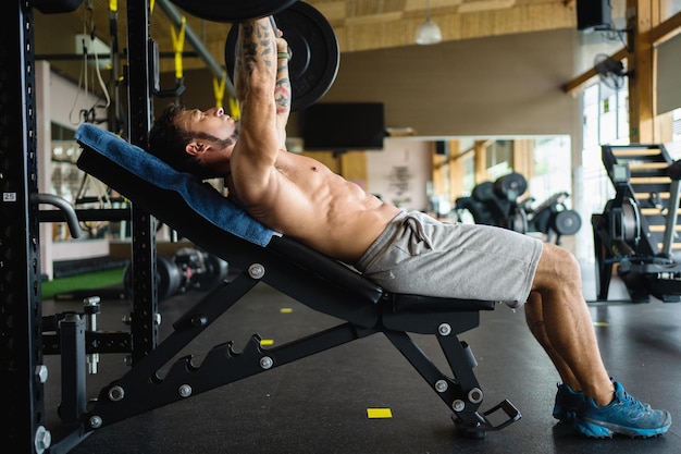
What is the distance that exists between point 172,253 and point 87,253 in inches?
122

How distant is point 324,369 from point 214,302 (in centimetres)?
103

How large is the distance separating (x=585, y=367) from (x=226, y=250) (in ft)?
3.25

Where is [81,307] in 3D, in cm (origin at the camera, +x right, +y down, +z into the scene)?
(-177, 55, 411)

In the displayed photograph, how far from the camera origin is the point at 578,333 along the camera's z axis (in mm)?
1578

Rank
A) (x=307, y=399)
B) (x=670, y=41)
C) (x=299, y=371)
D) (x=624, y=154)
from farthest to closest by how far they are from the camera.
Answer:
(x=670, y=41), (x=624, y=154), (x=299, y=371), (x=307, y=399)

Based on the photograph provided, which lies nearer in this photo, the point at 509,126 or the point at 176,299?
the point at 176,299

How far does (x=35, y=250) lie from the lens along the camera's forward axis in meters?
1.38

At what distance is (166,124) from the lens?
1.62 metres

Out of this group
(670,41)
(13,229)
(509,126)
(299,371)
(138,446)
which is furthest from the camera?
(509,126)

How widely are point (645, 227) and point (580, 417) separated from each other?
8.85 feet

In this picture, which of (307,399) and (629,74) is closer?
(307,399)

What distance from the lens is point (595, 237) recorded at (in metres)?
4.41

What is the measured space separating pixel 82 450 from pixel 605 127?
7667mm

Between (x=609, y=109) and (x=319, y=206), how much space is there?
23.4ft

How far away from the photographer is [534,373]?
233 cm

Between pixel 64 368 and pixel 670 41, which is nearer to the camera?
pixel 64 368

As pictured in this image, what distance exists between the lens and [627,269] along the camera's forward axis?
11.9 ft

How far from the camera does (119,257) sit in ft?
29.3

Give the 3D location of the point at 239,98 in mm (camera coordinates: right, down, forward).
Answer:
(-226, -288, 1350)

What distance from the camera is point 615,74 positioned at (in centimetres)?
606

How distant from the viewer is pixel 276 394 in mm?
2094

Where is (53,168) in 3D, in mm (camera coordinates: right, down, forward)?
(-3444, -706, 7230)
